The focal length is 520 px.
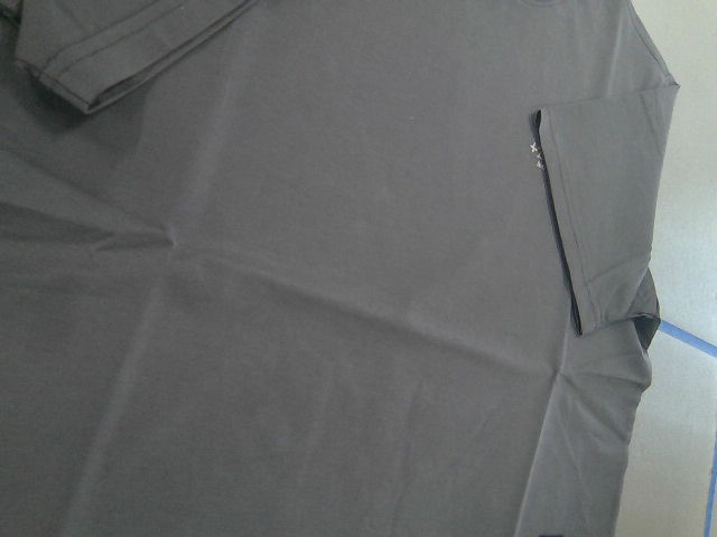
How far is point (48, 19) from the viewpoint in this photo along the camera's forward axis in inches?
8.73

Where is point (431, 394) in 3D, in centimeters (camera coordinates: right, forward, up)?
(4.6, 32.9, -7.8)

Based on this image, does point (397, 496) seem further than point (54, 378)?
Yes

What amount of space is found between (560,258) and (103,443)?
1.068 ft

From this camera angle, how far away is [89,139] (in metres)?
0.235

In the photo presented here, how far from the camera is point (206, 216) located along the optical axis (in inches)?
10.28

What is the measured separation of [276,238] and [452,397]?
155 mm

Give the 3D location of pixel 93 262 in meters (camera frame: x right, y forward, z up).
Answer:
(-0.119, 0.234, 0.004)

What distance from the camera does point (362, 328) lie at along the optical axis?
12.01 inches

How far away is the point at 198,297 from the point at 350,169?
0.114 m

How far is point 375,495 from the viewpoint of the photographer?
0.306 meters

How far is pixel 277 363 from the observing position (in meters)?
0.277

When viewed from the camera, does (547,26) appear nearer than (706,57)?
Yes

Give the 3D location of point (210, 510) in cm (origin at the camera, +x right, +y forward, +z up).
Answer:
(-7.3, 25.7, -11.8)

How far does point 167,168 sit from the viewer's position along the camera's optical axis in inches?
9.93

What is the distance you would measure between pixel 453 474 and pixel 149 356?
0.205 m

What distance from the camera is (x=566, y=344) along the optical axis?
1.296 feet

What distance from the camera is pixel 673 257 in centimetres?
47.9

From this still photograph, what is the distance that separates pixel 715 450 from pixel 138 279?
1.793ft

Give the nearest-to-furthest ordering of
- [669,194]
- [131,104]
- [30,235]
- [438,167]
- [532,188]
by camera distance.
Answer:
[30,235] → [131,104] → [438,167] → [532,188] → [669,194]

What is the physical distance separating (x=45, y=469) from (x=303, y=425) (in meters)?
0.121

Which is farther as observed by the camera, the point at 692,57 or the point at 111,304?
the point at 692,57

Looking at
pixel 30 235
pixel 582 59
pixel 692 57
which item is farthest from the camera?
pixel 692 57
